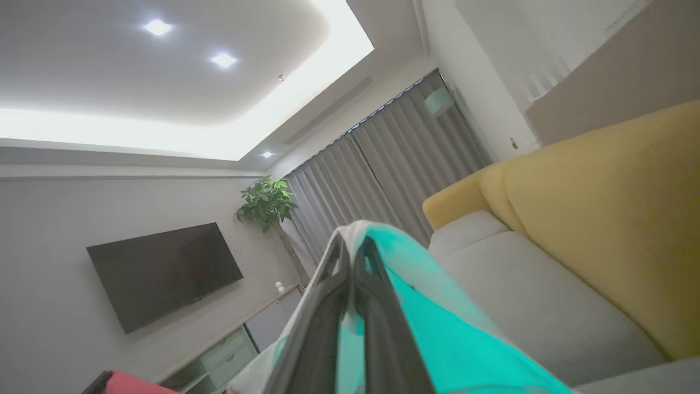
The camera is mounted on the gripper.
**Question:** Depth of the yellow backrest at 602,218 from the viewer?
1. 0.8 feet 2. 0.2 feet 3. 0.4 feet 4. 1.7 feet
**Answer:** 4.

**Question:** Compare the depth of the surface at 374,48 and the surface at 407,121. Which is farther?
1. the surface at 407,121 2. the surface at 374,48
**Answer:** 1.

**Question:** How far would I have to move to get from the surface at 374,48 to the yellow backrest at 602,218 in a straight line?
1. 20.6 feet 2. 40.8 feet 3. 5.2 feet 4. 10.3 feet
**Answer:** 4.

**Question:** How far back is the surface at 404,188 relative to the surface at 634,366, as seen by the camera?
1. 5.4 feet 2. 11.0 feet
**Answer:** 2.

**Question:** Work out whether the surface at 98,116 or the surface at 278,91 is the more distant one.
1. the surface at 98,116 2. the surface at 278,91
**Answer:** 2.

